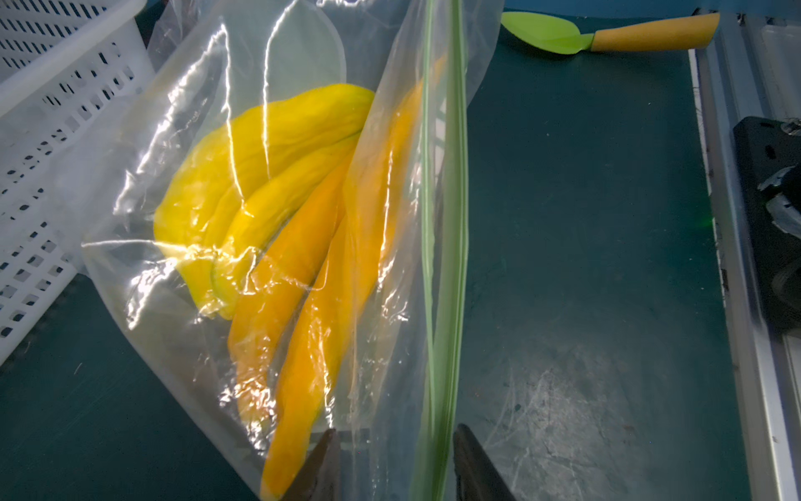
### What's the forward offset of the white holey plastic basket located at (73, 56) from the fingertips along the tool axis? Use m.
0.127 m

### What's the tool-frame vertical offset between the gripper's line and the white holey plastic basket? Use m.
up by 0.114 m

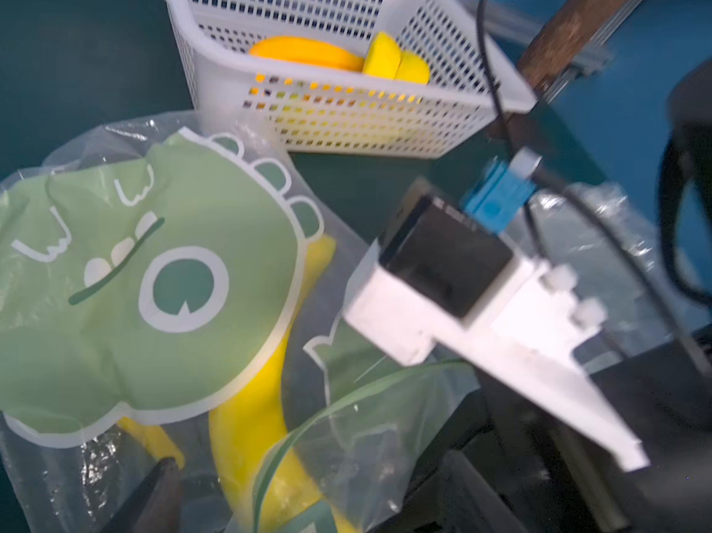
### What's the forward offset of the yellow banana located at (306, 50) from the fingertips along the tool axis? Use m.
0.392 m

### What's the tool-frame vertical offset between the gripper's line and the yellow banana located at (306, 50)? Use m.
up by 0.030 m

